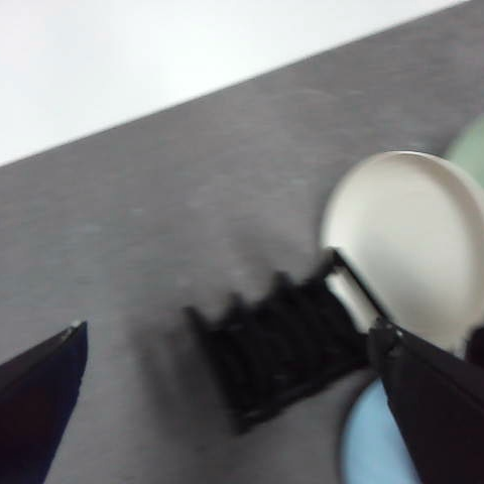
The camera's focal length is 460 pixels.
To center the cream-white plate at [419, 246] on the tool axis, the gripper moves 19.0 centimeters to the right and 9.4 centimeters down.
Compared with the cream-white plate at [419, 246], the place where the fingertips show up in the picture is lower.
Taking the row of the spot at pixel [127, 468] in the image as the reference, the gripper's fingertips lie above it.
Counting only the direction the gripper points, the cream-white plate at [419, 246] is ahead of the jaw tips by 31.6 centimeters.
